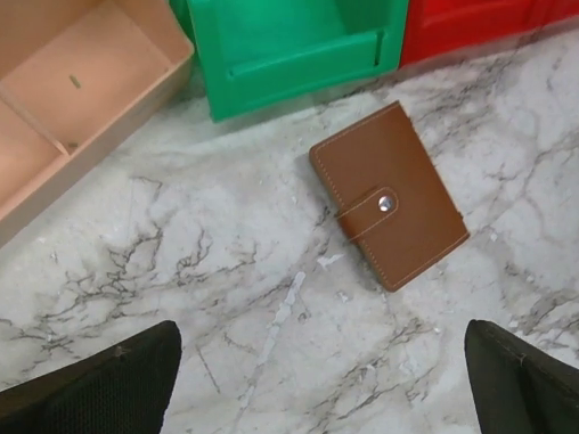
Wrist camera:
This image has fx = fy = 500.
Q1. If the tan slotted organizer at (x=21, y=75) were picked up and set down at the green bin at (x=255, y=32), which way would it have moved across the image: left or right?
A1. right

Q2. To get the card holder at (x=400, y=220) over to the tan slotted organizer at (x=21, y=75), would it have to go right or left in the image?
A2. left

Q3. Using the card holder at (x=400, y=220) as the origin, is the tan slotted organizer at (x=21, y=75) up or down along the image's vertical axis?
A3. up

